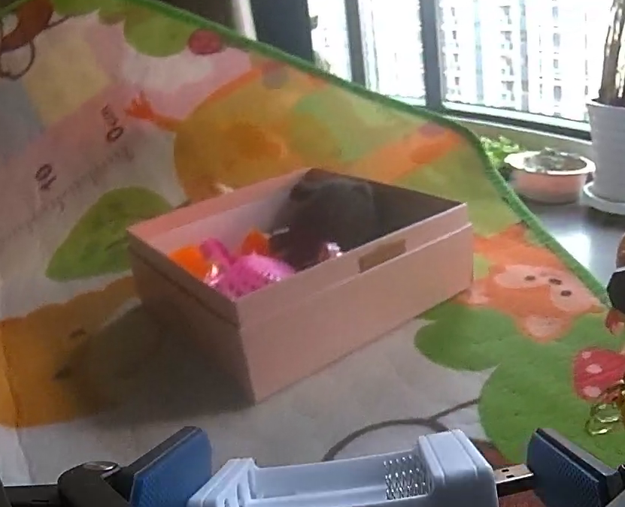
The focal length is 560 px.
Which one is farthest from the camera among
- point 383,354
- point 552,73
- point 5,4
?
point 552,73

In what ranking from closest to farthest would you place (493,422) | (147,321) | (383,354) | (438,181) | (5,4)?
(493,422) → (383,354) → (147,321) → (438,181) → (5,4)

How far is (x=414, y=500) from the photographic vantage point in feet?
0.377

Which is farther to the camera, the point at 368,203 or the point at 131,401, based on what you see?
the point at 368,203

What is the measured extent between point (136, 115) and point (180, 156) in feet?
0.253

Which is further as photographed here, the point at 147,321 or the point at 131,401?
the point at 147,321

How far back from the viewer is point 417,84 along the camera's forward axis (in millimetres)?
3098

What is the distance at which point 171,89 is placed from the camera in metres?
0.638

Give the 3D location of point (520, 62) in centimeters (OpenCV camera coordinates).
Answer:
(102.3, -98.0, 255.6)

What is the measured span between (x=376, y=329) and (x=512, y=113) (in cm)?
254.1

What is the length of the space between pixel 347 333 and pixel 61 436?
0.635ft

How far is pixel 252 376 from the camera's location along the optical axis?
0.312m

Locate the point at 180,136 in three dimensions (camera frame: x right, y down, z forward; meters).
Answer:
(-0.156, -0.139, 0.636)

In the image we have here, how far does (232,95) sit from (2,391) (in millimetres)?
431

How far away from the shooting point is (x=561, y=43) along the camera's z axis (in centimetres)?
232.3

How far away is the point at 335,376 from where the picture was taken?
0.336m

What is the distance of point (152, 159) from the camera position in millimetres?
631

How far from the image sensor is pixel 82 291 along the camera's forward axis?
1.662ft

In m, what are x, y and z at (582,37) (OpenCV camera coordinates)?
(1.214, -1.025, 2.214)

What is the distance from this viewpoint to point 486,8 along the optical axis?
2570 millimetres

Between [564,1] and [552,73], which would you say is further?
[552,73]

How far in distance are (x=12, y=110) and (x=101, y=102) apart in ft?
0.402

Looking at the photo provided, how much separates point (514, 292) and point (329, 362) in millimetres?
156
